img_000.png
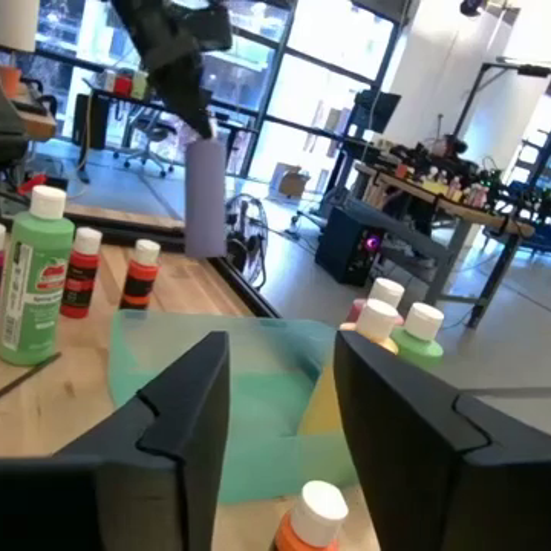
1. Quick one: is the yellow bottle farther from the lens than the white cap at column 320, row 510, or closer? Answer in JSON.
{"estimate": "farther"}
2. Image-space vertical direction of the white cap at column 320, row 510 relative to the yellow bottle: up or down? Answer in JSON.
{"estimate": "down"}
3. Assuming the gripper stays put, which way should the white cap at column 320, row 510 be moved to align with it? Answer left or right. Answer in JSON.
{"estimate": "left"}
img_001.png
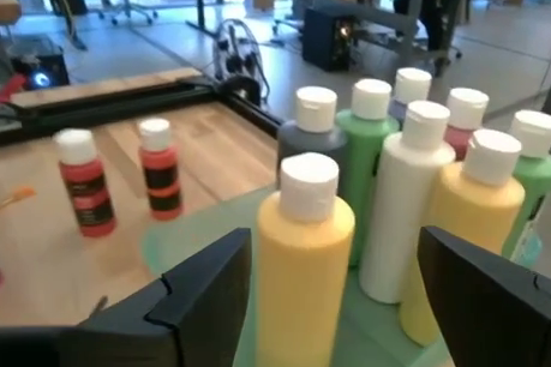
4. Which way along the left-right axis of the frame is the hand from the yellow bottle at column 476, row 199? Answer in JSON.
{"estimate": "left"}
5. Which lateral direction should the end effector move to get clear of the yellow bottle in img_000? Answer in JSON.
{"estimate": "left"}
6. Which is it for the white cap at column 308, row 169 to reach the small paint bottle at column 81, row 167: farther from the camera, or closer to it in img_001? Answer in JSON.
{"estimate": "farther"}
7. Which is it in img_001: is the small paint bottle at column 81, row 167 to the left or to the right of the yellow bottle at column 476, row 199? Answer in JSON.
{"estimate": "left"}
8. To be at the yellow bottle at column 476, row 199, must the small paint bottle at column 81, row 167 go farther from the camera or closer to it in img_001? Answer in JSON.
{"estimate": "closer"}
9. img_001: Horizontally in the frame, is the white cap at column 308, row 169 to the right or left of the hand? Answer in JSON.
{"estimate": "left"}
